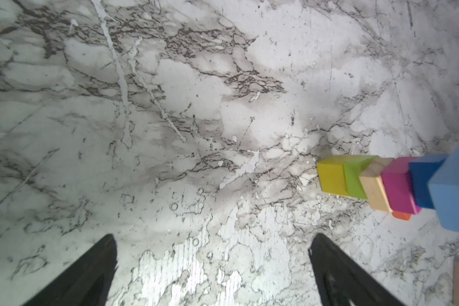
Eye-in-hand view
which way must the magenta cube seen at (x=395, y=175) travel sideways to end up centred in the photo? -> Left.
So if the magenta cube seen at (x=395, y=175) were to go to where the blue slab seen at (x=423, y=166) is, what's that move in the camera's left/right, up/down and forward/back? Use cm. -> 1.0cm right / 0.7cm up / 1.0cm back.
